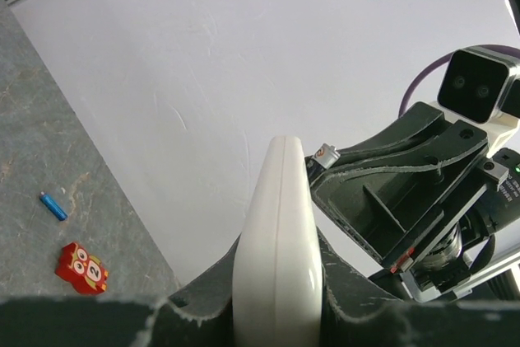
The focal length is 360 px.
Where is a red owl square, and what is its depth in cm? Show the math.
Pixel: (82, 269)
Edge pixels: (61, 253), (105, 290)
Size in pixels = √((105 − 61)² + (290 − 253)²) = 57 px
Actual size ≈ 7.5 cm
Distance from the camera = focal length × actual size ÷ size in pixels = 360 × 7.5 ÷ 57 = 47.4 cm
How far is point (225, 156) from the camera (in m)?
0.792
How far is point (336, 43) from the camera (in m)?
0.770
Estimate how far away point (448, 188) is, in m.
0.213
